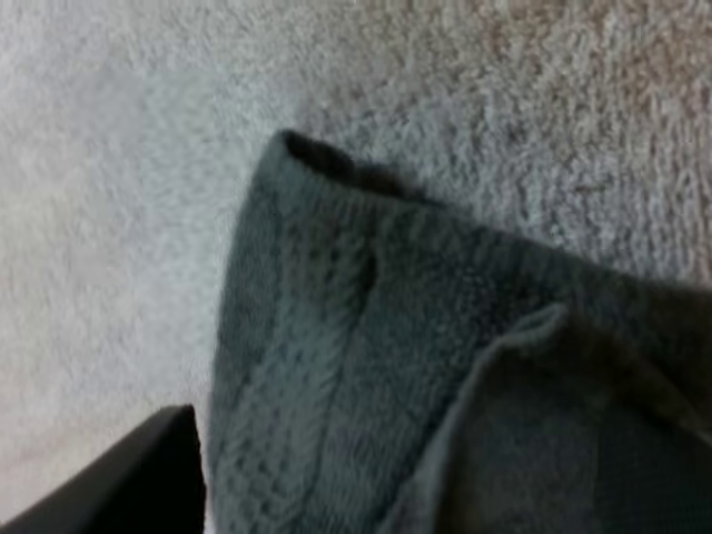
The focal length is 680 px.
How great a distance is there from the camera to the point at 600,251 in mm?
154

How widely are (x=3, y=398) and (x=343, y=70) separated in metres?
0.281

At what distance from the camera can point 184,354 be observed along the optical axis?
25.5cm

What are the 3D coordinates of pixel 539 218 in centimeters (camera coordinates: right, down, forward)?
(4.1, -1.4, 16.0)

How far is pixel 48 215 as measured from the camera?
0.908 ft

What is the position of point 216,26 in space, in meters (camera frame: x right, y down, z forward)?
(-0.042, -0.072, 0.196)

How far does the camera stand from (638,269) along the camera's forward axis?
150 millimetres

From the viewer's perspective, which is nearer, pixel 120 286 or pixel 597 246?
pixel 597 246

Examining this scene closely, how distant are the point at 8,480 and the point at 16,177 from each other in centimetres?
19.9

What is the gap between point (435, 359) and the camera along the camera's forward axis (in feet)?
0.420

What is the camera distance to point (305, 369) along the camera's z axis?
14.6cm

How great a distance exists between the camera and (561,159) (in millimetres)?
153

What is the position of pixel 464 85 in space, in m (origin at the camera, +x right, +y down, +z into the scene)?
(0.024, -0.045, 0.160)

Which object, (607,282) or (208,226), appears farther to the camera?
(208,226)

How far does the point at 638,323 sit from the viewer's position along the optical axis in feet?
0.382

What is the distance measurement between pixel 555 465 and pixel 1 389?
323mm

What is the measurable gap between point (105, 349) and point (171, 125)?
113 mm

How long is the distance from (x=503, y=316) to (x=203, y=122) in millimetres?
130

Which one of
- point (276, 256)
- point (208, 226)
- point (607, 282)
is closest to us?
point (607, 282)

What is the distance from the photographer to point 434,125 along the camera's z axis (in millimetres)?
167

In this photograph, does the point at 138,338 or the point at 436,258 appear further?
the point at 138,338

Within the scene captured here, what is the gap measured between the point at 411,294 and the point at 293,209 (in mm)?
33

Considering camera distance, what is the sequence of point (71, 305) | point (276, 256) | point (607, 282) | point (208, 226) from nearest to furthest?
point (607, 282), point (276, 256), point (208, 226), point (71, 305)
